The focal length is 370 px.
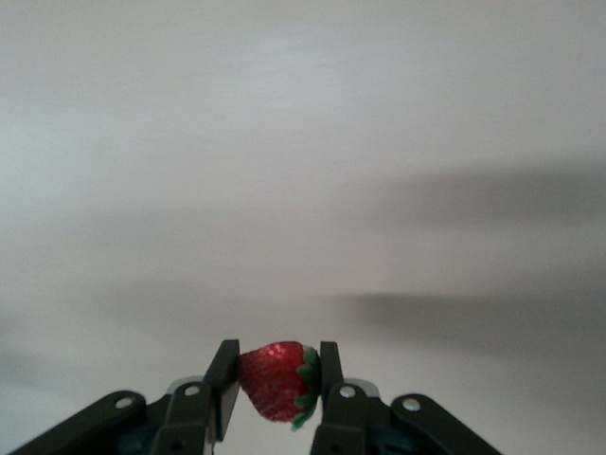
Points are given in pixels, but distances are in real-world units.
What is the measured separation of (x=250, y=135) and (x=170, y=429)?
18.2 centimetres

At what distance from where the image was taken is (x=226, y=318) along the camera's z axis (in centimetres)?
27.8

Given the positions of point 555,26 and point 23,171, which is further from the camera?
point 23,171

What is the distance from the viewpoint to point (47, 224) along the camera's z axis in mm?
315

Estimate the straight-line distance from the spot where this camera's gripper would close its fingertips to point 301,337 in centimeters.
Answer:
10.0

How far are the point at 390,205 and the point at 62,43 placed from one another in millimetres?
261

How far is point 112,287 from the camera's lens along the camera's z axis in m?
0.309

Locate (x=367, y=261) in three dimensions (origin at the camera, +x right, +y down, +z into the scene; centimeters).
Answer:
(3.9, 2.0, 23.2)

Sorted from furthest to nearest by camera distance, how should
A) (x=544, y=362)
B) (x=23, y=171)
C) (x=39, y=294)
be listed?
(x=39, y=294)
(x=23, y=171)
(x=544, y=362)

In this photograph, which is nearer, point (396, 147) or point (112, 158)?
point (396, 147)

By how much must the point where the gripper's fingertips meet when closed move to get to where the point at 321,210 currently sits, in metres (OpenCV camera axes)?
(0.021, -0.071, 0.070)

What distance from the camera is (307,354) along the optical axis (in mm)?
142

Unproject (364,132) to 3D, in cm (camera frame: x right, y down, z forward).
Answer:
(3.4, -5.6, 21.3)

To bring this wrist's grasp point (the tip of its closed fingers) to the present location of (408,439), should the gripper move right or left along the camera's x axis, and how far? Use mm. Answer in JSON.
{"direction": "right", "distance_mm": 39}

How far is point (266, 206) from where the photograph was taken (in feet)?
0.803

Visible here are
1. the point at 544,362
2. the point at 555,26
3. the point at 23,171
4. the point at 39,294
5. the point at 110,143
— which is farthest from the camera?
the point at 39,294

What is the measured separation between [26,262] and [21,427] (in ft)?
0.683

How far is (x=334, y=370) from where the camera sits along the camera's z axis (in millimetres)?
132

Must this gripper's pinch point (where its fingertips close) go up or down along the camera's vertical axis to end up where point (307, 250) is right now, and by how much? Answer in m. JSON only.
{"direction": "up", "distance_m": 0.045}

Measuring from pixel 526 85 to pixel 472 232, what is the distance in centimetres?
8.0

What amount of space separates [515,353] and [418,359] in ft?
0.186

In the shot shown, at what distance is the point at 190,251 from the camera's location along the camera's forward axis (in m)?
0.274

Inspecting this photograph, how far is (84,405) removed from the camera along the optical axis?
360 millimetres

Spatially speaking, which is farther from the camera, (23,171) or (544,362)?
(23,171)

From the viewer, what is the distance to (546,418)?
0.723ft

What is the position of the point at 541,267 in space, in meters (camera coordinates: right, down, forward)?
(0.131, 0.021, 0.201)

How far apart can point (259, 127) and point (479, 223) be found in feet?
0.471
